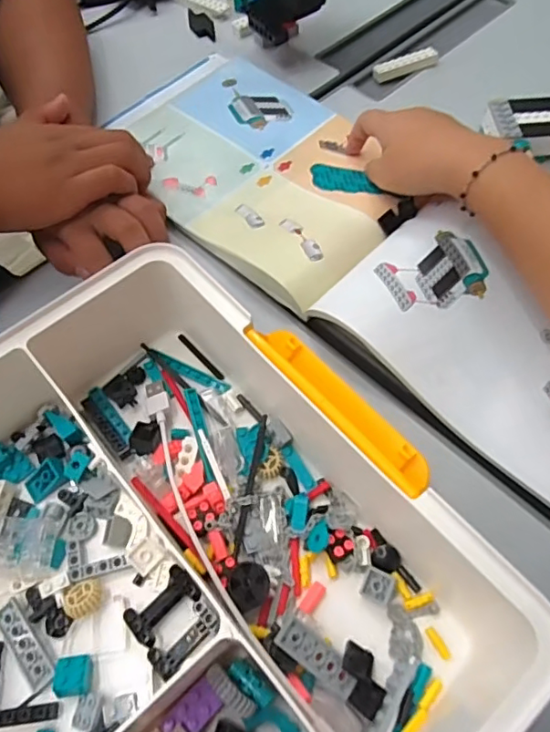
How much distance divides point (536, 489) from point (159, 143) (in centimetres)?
41.5

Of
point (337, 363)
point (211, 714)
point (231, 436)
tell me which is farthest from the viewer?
point (337, 363)

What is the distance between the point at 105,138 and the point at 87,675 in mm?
357

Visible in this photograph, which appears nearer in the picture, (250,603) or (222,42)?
(250,603)

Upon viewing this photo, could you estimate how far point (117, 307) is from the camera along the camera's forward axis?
0.375 meters

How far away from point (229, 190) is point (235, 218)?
1.43 inches

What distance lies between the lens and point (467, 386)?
0.366 metres

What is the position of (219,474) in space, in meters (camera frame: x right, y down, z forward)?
(-0.033, 0.064, 0.326)

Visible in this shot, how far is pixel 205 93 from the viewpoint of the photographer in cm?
53.2

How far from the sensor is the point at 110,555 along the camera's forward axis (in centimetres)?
31.3

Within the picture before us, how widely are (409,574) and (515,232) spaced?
21.6cm

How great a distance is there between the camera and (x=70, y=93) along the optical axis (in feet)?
1.710

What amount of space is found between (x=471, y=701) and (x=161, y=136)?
485 millimetres

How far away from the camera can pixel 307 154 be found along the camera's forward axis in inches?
19.14

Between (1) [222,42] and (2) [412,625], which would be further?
(1) [222,42]

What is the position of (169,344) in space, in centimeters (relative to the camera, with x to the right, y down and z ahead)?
(-7.4, -1.5, 38.1)

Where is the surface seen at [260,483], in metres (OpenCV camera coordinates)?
(-0.009, 0.070, 0.329)

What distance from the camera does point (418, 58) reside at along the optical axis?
0.554m

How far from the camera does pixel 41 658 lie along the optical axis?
0.286m

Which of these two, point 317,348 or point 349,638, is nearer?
point 349,638

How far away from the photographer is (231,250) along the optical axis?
1.374ft

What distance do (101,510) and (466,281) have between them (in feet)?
0.943

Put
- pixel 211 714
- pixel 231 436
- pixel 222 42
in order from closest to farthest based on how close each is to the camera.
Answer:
pixel 211 714 < pixel 231 436 < pixel 222 42
